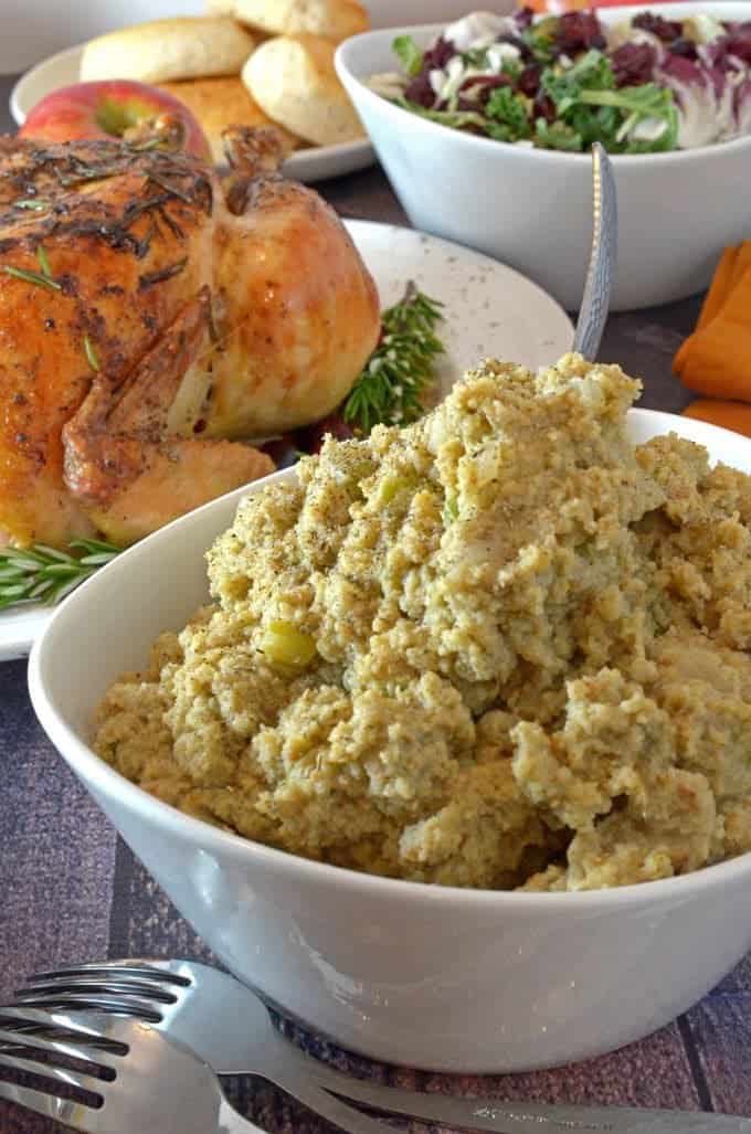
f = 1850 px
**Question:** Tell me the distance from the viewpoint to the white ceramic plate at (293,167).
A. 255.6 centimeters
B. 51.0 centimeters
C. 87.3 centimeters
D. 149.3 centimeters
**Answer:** C

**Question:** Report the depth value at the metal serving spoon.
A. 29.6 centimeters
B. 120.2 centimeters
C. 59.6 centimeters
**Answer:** C

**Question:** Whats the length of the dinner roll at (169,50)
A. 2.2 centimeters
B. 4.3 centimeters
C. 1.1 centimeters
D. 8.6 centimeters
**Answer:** D

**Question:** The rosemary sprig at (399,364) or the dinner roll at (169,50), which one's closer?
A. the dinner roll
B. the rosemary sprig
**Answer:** B

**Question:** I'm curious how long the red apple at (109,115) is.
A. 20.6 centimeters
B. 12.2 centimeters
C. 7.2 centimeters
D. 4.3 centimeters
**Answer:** C

